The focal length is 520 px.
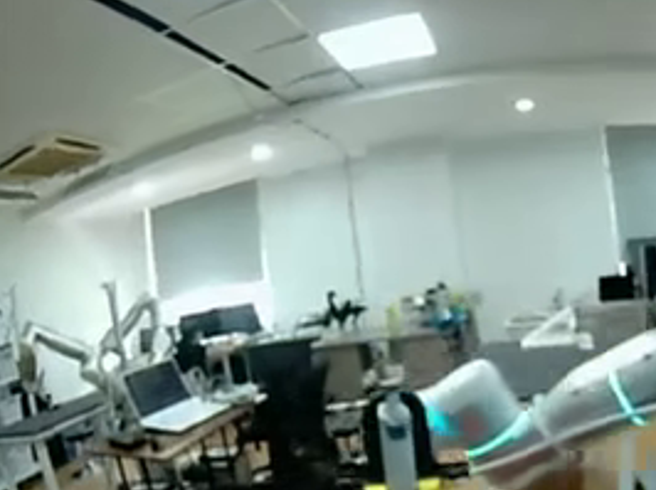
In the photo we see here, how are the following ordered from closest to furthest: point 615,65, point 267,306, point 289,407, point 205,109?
1. point 289,407
2. point 615,65
3. point 205,109
4. point 267,306

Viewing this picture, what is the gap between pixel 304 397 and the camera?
191.7cm

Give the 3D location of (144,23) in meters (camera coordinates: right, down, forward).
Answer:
(-0.965, -1.133, 2.349)

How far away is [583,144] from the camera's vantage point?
4751mm

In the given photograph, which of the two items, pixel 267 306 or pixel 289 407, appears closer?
pixel 289 407

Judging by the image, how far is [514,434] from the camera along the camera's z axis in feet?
1.957

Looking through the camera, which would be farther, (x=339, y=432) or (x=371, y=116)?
(x=371, y=116)

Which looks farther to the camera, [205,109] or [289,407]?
[205,109]

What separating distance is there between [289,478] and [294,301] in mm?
3994

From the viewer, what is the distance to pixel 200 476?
2611 millimetres

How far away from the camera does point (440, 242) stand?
200.12 inches

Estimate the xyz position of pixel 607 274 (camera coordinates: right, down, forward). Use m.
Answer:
(2.697, 0.207, 4.591)

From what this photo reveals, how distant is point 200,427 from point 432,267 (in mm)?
3464

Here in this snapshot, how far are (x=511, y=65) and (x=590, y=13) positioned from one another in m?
0.888

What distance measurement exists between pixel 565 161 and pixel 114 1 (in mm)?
4279

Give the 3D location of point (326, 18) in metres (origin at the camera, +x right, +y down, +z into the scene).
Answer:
(-0.079, -1.252, 2.707)

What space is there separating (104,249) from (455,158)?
4.163 meters

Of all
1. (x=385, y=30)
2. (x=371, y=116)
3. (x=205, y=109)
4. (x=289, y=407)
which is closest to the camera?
(x=289, y=407)

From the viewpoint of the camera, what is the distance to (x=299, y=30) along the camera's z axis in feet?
9.222

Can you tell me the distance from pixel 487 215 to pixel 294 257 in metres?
2.036

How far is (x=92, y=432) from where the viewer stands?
435.8cm

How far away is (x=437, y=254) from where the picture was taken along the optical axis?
5078 mm

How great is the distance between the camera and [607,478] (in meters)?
2.163
